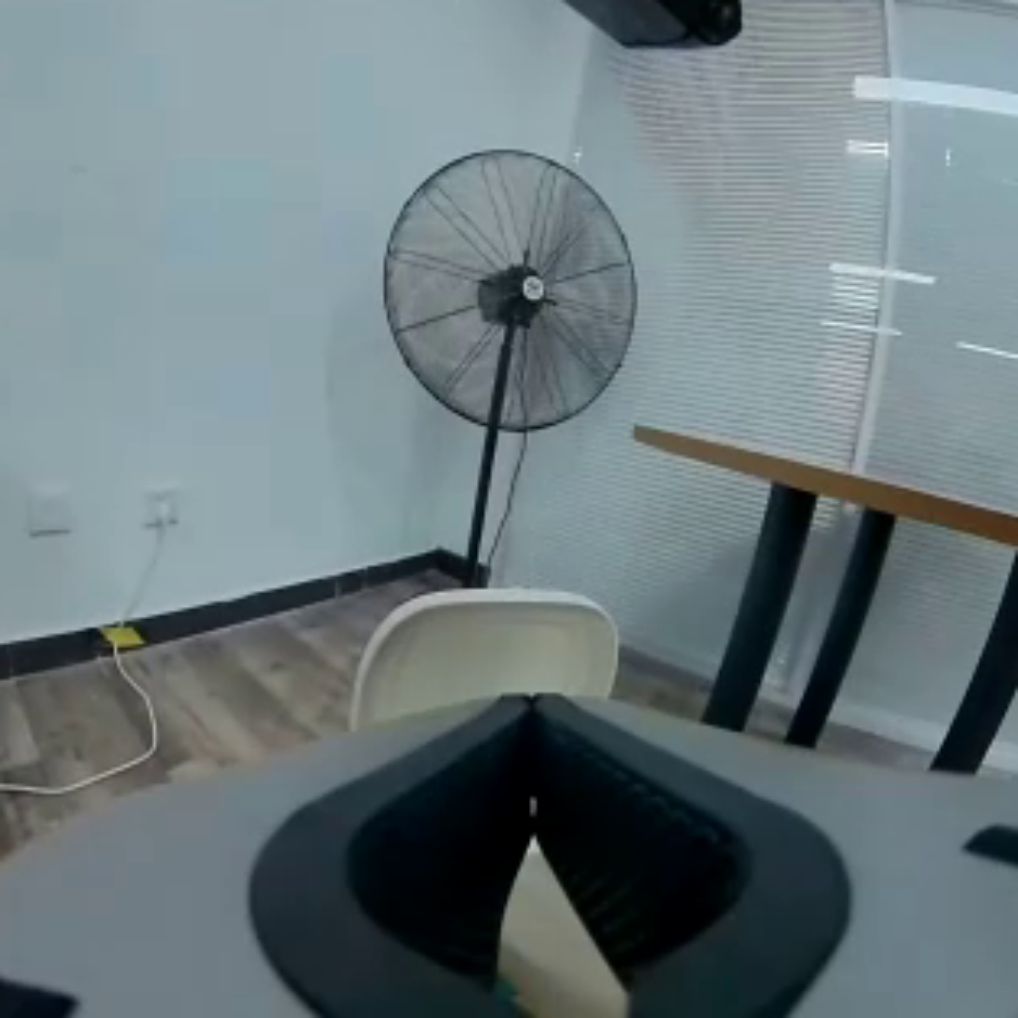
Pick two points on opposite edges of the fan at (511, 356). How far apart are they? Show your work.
True size ≈ 62.2 cm
Endpoints: (425, 384), (633, 318)
Size in pixels = √((633 - 425)² + (384 - 318)²) = 218 px
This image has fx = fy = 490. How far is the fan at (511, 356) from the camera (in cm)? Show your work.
Depth = focal length · true size / size in pixels = 490 · 62.2 / 218 = 139.8 cm
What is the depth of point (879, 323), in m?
1.267
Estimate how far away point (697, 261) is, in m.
1.532
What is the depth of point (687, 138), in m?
1.513
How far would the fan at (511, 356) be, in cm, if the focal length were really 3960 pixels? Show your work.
Depth = focal length · true size / size in pixels = 3960 · 62.2 / 218 = 1129.9 cm
